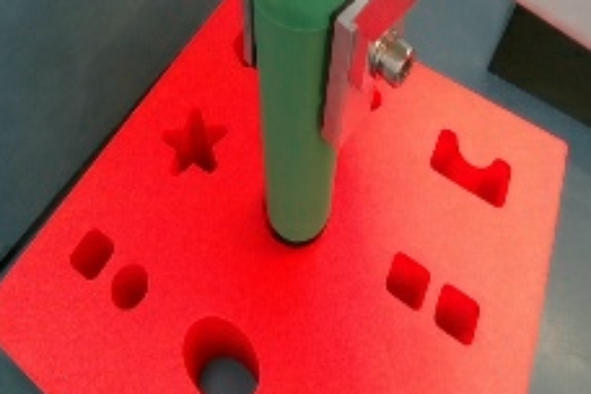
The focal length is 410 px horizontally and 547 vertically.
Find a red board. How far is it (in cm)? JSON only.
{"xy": [400, 338], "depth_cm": 18.6}
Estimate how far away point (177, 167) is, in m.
0.234
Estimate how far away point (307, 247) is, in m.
0.205
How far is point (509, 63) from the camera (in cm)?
31.7
